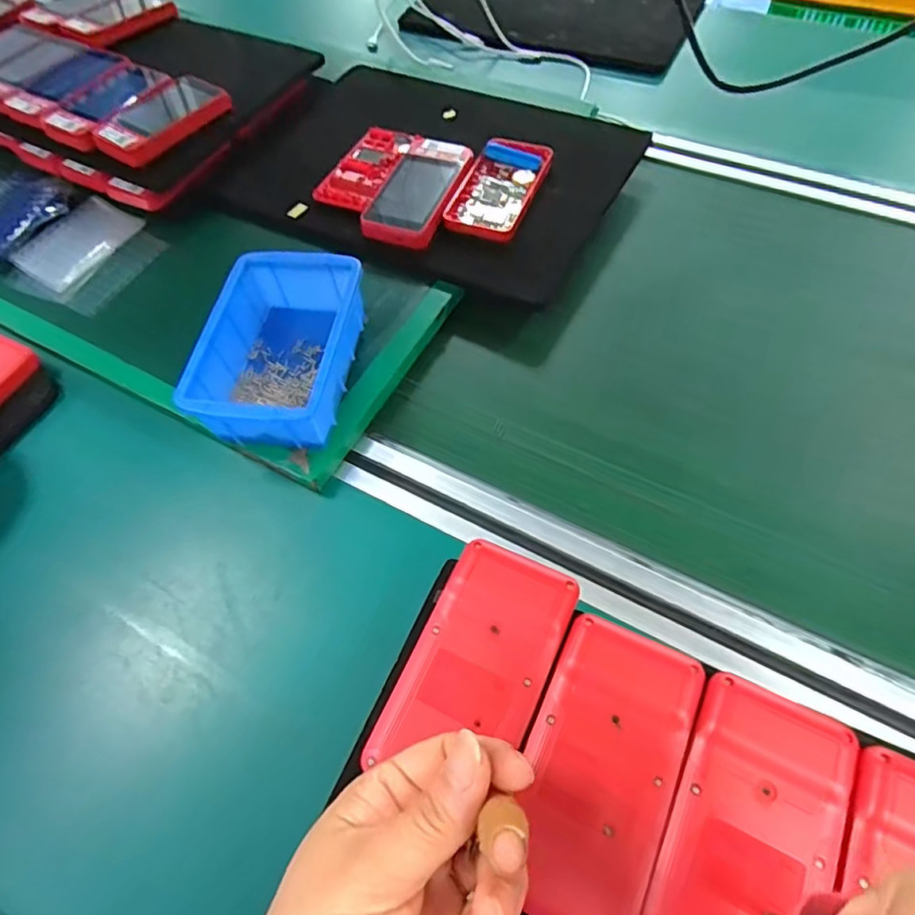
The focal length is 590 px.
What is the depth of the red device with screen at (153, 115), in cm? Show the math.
Endpoints: (107, 155), (216, 86)
Actual size ≈ 12.0 cm
Size in pixels = √((216 - 107)² + (155 - 86)²) = 129 px
Distance = focal length × actual size / size in pixels = 590 × 12.0 / 129 = 54.9 cm
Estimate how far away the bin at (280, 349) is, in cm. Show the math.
Endpoints: (270, 251), (270, 444)
Actual size ≈ 14.3 cm
Size in pixels = 444 - 251 = 193 px
Distance = focal length × actual size / size in pixels = 590 × 14.3 / 193 = 43.7 cm
